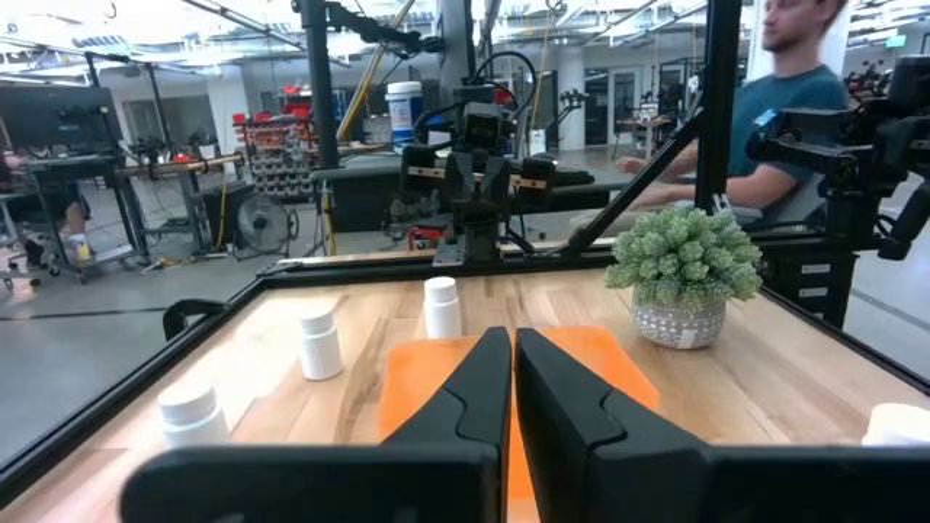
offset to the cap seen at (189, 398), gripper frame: Left 20 cm, down 14 cm, forward 17 cm
